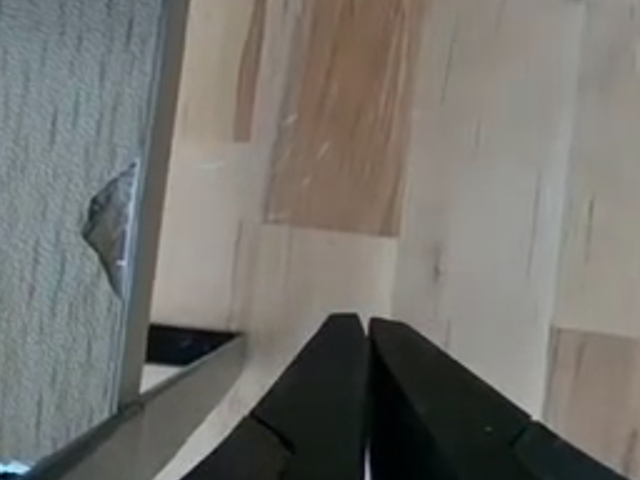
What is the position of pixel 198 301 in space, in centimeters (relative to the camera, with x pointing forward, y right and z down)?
(21.9, -3.3, 1.6)

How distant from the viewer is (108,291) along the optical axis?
7.57 inches

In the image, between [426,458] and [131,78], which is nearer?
[426,458]

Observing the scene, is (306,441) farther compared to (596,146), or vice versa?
(596,146)

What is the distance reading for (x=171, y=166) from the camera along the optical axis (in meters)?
0.219

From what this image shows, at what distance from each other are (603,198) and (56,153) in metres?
0.143

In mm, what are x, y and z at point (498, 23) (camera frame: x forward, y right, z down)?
(220, 48, -59)

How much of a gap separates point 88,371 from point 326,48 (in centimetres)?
10.4

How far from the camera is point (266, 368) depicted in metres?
0.219

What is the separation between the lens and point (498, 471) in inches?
2.59

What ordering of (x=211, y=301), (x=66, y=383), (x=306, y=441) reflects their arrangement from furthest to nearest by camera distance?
(x=211, y=301)
(x=66, y=383)
(x=306, y=441)

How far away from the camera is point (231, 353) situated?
0.683 ft

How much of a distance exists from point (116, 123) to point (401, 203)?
3.06 inches

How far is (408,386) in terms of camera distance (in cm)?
8.3

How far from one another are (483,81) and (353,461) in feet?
0.556

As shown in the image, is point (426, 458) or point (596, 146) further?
point (596, 146)

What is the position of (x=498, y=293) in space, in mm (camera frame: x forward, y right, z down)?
(220, 48, 14)

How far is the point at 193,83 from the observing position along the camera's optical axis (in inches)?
8.62

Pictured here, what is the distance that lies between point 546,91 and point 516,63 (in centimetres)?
1.1

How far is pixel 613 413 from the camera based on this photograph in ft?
0.721

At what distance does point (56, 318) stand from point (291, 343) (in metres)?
0.062

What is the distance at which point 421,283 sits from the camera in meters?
0.220

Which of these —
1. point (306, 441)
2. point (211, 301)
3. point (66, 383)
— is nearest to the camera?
point (306, 441)
